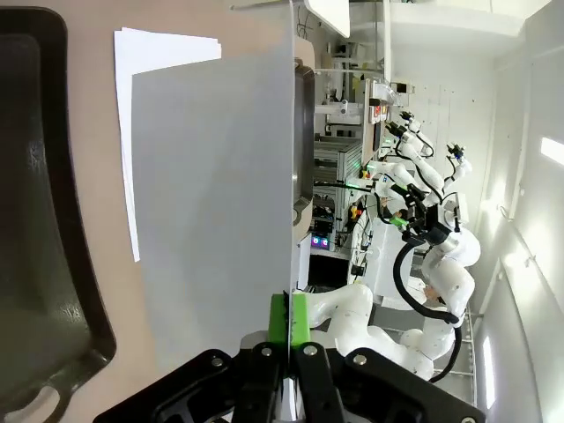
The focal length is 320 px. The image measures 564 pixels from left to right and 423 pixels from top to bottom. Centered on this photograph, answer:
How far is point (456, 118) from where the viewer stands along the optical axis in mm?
4370

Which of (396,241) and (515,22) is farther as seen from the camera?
(515,22)

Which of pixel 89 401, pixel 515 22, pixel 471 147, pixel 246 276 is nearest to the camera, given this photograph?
pixel 246 276

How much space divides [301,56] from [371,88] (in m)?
1.33

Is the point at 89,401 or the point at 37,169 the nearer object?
the point at 37,169

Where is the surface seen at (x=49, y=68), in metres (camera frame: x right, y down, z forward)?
(-0.213, -0.135, 0.217)

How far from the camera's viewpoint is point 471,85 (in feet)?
13.35

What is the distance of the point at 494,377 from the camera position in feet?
8.83

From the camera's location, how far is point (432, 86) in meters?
4.33

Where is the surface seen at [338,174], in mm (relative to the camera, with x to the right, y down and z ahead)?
(412, -278, 2216)

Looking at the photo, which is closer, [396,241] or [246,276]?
[246,276]

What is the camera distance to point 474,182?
458.4cm

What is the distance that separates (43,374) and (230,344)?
24.7 cm

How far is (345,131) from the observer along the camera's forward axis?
12.401 ft

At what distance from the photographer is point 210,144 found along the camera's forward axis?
0.18 m

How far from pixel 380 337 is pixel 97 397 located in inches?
33.01

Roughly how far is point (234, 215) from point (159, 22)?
32.6cm

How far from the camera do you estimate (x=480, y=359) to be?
127.34 inches

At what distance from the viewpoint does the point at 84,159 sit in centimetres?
29.3

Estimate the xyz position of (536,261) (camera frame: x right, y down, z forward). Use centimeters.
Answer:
(260.7, 48.0, 247.5)

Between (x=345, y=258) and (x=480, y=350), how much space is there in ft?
8.74

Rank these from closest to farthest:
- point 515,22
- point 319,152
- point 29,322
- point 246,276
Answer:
1. point 246,276
2. point 29,322
3. point 319,152
4. point 515,22

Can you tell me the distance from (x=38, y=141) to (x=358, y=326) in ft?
2.88
